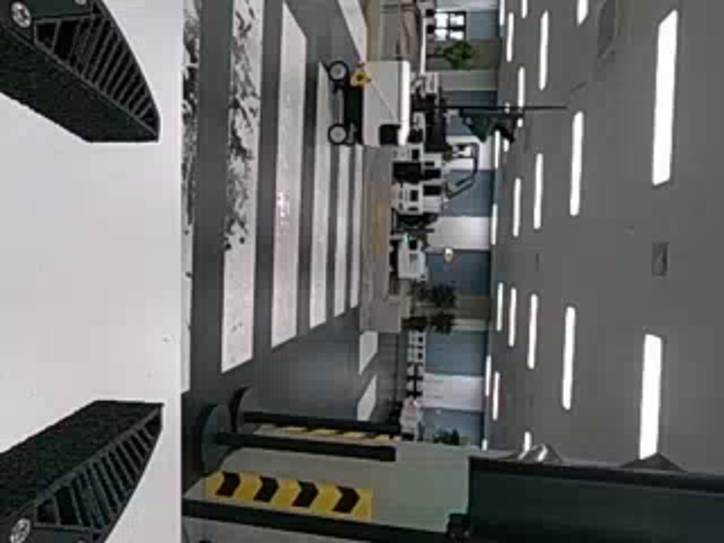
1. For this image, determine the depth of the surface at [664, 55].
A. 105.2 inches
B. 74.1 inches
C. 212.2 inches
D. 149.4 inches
D
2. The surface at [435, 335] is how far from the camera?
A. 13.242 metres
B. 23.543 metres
A
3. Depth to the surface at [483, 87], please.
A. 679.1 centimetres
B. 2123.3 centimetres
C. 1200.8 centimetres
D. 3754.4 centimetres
C
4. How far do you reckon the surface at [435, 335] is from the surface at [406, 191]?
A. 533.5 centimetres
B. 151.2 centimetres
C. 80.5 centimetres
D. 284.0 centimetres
A
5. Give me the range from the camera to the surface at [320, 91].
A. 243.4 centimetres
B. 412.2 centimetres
B
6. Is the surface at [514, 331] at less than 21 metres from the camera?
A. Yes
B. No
A
